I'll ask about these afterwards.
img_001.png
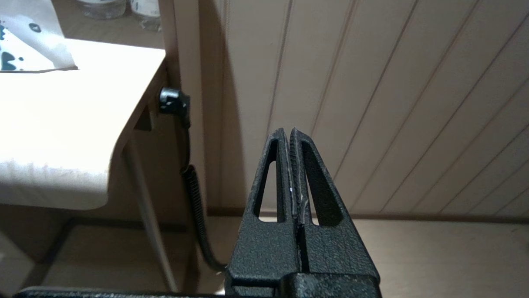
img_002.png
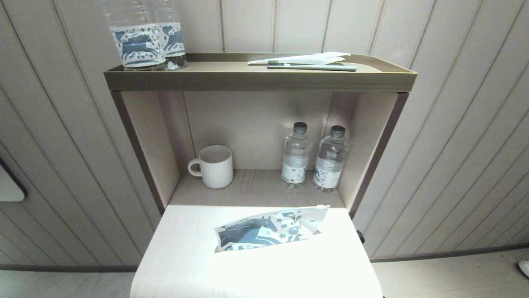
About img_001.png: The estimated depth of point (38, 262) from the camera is 893mm.
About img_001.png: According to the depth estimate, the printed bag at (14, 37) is 328mm from the camera.
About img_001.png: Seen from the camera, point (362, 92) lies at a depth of 674mm.
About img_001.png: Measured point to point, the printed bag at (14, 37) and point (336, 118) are 634mm apart.
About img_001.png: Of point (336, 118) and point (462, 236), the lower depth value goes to point (336, 118).
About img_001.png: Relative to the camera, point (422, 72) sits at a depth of 643mm.
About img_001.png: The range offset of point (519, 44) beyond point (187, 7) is 204mm.
